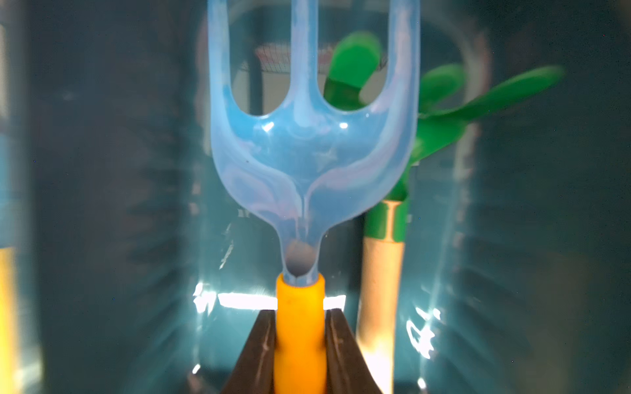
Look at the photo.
Question: Which lies at a shorter distance from the camera: pixel (225, 314) or pixel (71, 323)? Tell me briefly.
Answer: Pixel (71, 323), I think.

Question: Pixel (444, 174) and pixel (225, 314): distance? Tell me briefly.
Answer: Looks like 13.3 cm.

Question: What depth does the camera see pixel (88, 330) at? Tell me briefly.
Answer: 8.2 cm, roughly.

Question: Pixel (257, 322) is how far from the camera? Tell me briefly.
Answer: Depth: 7.3 cm.

Question: Quick one: pixel (444, 174) nearer the lens than pixel (47, 53)? Return a boolean.
Answer: false

Question: Is pixel (184, 309) less than 20 cm away from where the picture was taken? Return a boolean.
Answer: true

Question: Estimate the real-world distance between pixel (47, 53) and pixel (257, 322). Tell me briefly.
Answer: Close to 9.8 cm.

